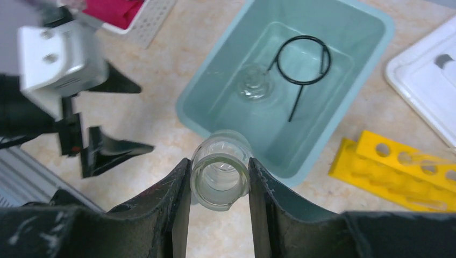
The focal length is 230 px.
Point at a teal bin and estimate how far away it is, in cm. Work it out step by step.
Location: (376, 54)
Opposite edges: (225, 32), (347, 109)
Apparent size = sqrt((347 - 225)^2 + (109 - 32)^2) = 144 px
Actual size: about 21.2 cm
Depth = focal length * actual size / apparent size = 230 * 21.2 / 144 = 33.9 cm
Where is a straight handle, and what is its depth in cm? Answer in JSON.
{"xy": [301, 59], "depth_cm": 47.8}
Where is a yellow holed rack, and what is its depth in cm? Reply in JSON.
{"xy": [397, 166], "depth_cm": 33.6}
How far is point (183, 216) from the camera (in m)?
0.102
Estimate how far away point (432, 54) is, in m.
0.440
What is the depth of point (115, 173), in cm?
50.0
